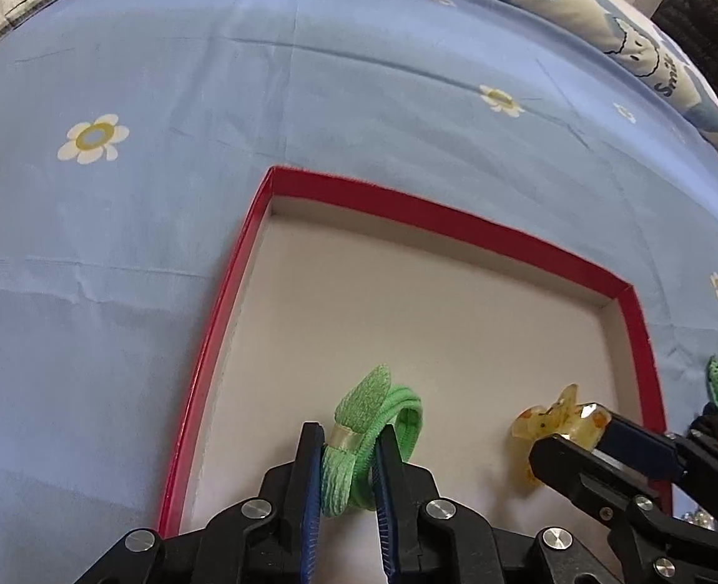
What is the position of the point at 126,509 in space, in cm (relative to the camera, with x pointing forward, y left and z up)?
(9.6, 7.8, -7.0)

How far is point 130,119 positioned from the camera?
7.37 inches

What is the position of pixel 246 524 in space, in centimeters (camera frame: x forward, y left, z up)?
(6.6, 2.3, -4.7)

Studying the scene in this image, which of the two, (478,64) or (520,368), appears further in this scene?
(478,64)

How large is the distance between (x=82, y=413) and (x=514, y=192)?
0.859 ft

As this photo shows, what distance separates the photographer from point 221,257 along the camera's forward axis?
0.514 feet

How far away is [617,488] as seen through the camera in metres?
0.095

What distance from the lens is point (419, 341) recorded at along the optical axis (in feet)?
0.523

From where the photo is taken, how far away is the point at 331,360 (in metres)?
0.146

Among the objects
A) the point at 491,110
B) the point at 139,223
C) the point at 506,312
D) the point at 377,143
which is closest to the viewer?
the point at 139,223

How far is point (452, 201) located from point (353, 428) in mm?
149

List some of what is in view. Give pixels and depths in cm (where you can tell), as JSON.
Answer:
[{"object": "red-rimmed tray", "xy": [427, 205], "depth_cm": 17.2}, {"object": "green hair tie", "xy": [373, 435]}]

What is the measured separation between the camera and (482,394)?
15.4 cm

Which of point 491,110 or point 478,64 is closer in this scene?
point 491,110

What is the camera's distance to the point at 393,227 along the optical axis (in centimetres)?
18.0

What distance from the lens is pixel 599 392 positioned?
0.173 meters

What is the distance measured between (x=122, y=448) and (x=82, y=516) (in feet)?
0.101

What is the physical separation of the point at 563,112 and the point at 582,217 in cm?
17.5
